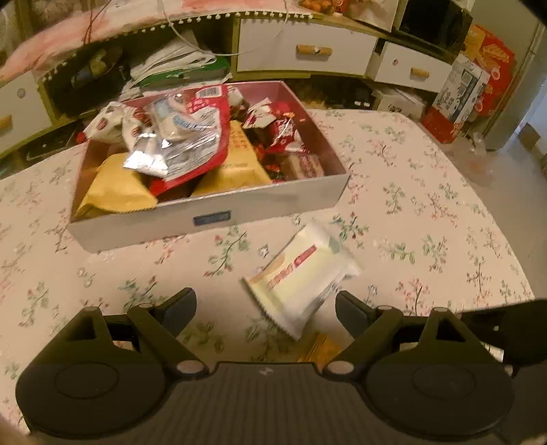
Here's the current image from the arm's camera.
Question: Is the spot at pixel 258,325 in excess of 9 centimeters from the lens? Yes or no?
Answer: yes

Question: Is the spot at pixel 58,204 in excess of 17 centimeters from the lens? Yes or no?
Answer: yes

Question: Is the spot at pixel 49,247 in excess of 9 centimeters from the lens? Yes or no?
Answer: yes

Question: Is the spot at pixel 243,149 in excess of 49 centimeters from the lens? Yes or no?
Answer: no

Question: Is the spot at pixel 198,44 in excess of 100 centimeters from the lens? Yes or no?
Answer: no

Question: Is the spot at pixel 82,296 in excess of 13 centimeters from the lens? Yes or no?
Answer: yes

